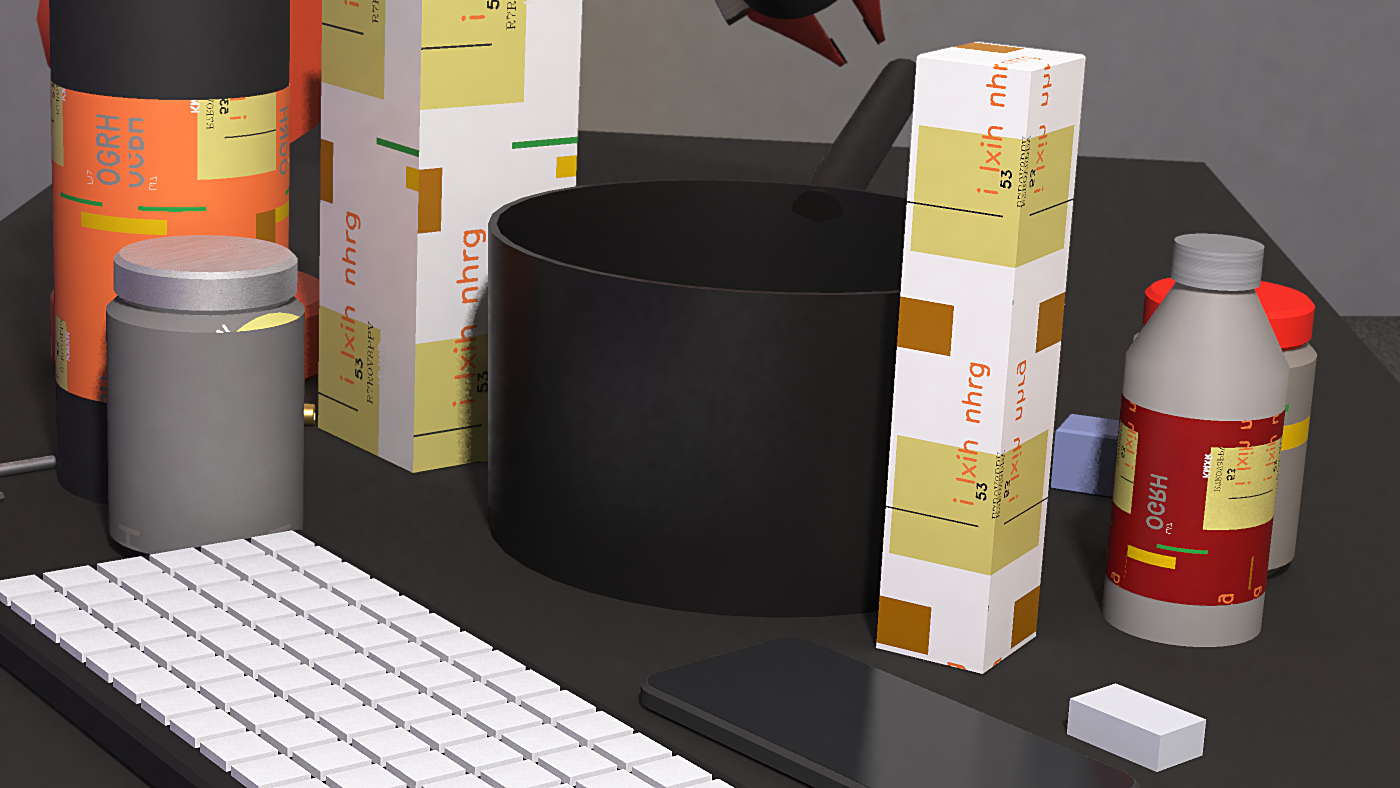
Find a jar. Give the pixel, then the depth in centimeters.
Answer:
(204,393), 91.0 centimeters

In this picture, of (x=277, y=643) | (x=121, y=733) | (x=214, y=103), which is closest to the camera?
(x=121, y=733)

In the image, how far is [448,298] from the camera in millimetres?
1042

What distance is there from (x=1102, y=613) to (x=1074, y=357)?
14.45 inches

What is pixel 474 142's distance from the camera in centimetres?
103.2

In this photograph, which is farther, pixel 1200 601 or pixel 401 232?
pixel 401 232

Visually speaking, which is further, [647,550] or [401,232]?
[401,232]

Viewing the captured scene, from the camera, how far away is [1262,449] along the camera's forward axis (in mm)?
892

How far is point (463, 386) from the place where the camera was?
3.467ft

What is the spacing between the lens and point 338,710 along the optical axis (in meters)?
0.774

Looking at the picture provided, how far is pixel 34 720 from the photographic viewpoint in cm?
79.6

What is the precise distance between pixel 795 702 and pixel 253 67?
12.78 inches

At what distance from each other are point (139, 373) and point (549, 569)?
15.8 cm

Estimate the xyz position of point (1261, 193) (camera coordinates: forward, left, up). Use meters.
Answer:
(4.602, -0.975, 0.348)

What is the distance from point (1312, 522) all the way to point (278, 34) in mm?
443

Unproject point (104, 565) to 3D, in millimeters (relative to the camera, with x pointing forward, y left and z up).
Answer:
(882, 198, -57)

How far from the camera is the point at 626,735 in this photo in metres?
0.767

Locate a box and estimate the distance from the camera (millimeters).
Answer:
(978, 351), 845 millimeters

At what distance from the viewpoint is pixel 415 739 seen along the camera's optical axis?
0.753 m
